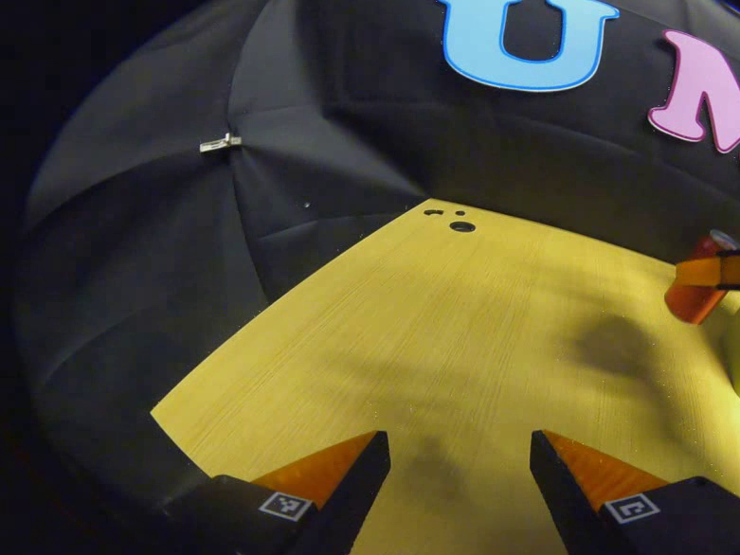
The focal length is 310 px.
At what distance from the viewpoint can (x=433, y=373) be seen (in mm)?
299

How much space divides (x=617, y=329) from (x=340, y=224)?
65.2 cm

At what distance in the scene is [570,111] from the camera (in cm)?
37.6

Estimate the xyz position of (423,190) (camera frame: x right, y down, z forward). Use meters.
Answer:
(0.116, -0.234, 0.686)

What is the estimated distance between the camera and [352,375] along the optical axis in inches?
12.12

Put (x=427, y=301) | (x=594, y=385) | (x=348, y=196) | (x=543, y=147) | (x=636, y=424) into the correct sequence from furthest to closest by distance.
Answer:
(x=348, y=196) → (x=543, y=147) → (x=427, y=301) → (x=594, y=385) → (x=636, y=424)

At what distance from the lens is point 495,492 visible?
0.570 ft

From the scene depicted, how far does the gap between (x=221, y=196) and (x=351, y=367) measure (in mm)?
562

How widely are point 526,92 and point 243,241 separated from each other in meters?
0.707

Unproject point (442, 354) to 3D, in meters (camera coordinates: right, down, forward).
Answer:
(0.079, 0.098, 0.321)

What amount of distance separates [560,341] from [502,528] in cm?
26.3

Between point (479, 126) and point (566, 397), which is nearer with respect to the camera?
point (566, 397)

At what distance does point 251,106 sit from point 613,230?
869mm

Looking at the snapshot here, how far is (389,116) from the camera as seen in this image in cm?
58.1

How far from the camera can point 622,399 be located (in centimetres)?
22.0

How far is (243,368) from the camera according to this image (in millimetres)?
325

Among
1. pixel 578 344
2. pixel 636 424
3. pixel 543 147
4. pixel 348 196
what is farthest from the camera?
pixel 348 196

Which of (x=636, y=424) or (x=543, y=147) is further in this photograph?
(x=543, y=147)

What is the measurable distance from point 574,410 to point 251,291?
2.460 feet

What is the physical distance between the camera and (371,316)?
0.387m

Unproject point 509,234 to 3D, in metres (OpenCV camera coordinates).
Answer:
(0.281, -0.106, 0.572)

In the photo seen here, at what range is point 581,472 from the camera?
0.245 feet

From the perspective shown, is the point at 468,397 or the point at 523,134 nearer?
the point at 468,397
